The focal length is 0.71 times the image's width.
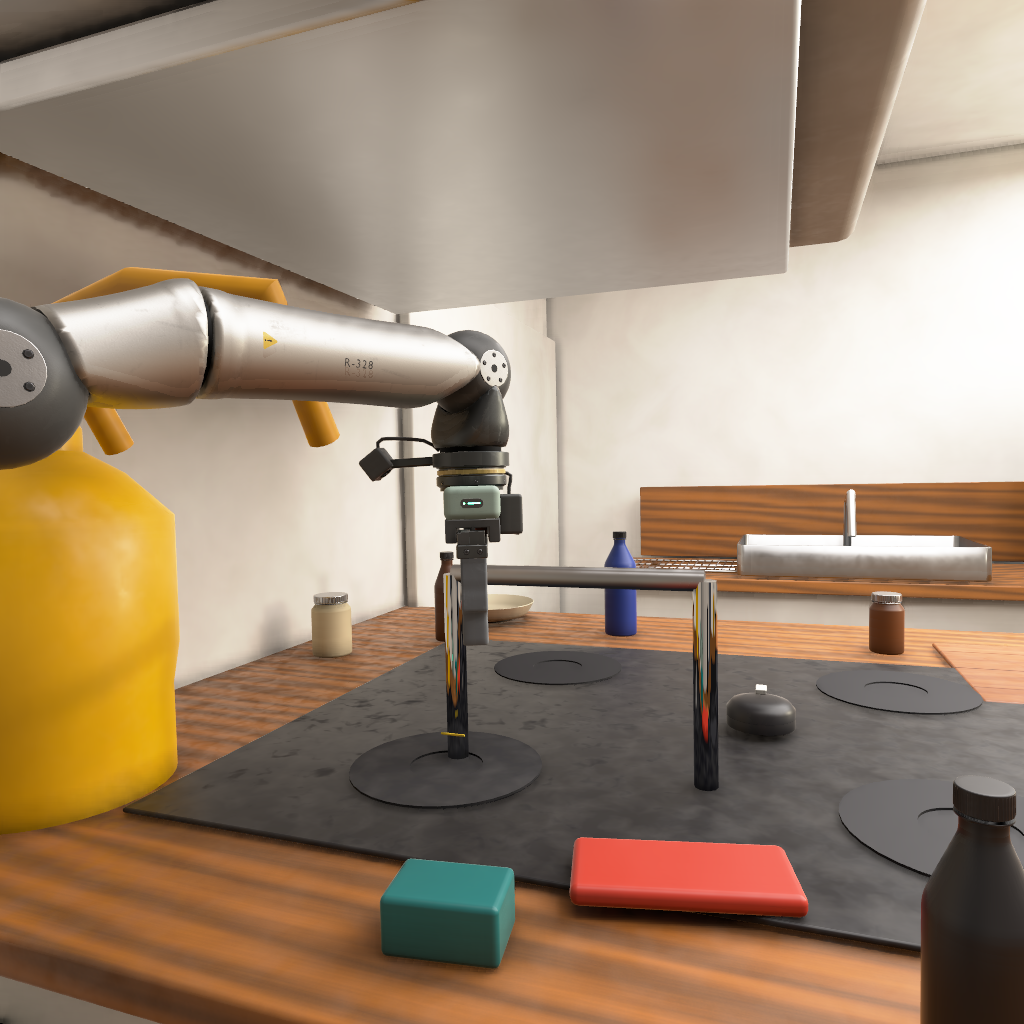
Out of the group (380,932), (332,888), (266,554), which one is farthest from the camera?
(266,554)

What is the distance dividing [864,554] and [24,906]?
264.7 cm

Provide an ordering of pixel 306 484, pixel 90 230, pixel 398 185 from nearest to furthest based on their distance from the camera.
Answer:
pixel 398 185 < pixel 90 230 < pixel 306 484

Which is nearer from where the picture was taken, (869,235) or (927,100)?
(927,100)

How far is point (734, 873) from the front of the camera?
27.11 inches

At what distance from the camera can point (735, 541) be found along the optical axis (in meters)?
3.423

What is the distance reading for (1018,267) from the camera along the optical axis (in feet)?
10.159

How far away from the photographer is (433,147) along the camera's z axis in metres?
1.045

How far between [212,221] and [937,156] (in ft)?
10.381

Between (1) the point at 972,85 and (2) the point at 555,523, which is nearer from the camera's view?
(1) the point at 972,85

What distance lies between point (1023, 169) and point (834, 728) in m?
3.084

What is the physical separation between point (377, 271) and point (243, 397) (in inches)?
48.29

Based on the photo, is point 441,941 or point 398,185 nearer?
point 441,941

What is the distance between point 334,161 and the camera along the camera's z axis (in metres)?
1.084

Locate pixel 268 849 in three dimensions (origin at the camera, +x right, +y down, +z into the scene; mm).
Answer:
(-268, 371, 814)

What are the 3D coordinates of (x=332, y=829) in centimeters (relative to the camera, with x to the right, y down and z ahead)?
(-20.3, 35.9, 83.6)

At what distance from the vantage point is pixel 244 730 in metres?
1.205

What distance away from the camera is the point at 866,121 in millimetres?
1143

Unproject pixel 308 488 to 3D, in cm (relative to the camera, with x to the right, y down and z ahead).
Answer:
(-51.4, -5.9, 186.9)

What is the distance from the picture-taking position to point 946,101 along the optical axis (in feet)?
8.876

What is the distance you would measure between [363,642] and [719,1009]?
4.544ft

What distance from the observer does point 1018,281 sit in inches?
122.01

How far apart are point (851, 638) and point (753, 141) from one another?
119.7 centimetres
